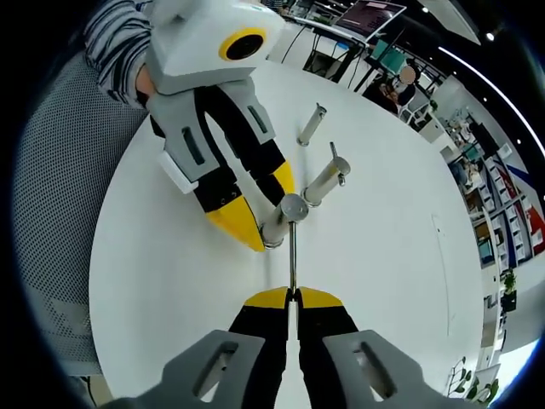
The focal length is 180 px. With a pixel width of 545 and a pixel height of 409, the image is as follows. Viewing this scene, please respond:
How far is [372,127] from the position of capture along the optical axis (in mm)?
378

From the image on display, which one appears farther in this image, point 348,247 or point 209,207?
point 348,247

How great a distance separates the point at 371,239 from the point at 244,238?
0.559ft

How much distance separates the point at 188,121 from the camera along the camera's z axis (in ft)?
0.286

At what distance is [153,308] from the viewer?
10.3 centimetres

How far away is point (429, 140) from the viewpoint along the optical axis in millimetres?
2198

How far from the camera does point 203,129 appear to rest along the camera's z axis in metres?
0.096

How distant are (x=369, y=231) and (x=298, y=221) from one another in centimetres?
14.7

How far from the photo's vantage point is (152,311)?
0.101 meters

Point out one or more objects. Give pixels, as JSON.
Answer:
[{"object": "thin cotter pin", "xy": [292, 256]}]

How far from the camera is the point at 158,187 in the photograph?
149 millimetres

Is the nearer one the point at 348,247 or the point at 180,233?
the point at 180,233

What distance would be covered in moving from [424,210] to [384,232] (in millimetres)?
188

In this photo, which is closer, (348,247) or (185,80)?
(185,80)

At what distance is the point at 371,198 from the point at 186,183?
243mm

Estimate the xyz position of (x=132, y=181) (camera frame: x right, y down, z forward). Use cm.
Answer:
(-16.0, -2.8, 13.9)

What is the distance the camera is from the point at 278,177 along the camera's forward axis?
13.9 cm

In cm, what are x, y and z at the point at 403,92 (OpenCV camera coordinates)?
(143.8, -139.6, 147.7)
